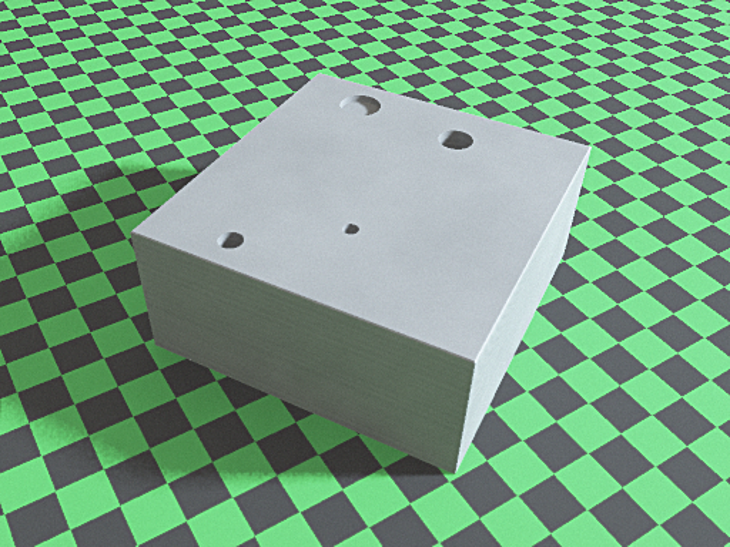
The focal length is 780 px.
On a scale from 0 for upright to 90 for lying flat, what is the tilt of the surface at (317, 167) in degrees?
90
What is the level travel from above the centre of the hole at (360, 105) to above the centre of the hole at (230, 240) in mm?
105
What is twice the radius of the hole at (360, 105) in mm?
18
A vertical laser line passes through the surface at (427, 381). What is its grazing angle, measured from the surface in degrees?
0
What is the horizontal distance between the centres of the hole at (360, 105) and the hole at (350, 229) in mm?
87
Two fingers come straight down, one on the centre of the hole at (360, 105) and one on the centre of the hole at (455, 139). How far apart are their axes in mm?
48
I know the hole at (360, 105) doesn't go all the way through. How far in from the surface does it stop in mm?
3
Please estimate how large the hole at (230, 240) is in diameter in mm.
9
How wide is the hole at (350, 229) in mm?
6
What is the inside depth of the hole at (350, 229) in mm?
4
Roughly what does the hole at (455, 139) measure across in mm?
15
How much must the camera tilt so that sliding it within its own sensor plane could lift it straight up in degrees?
42
